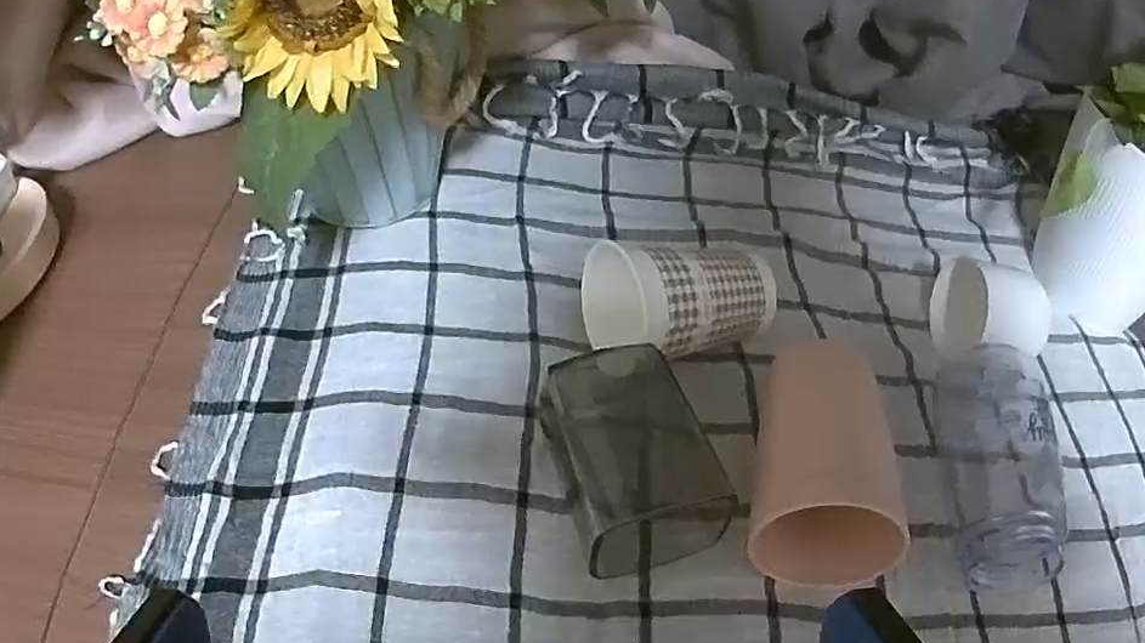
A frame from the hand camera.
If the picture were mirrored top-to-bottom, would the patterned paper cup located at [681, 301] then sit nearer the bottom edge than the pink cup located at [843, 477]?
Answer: Yes.
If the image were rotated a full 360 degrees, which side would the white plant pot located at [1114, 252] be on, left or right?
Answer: Right.
